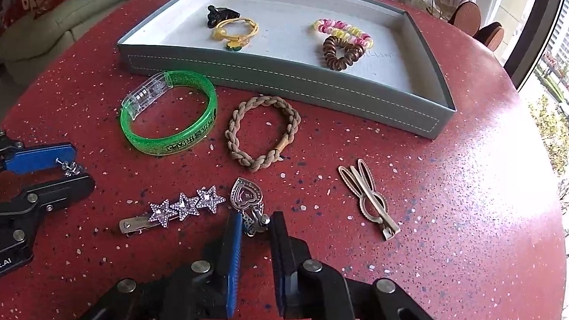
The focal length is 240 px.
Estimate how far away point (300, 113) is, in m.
0.173
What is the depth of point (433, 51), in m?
0.246
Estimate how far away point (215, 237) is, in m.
0.126
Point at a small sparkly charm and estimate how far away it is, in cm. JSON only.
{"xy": [208, 198], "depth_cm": 13.2}
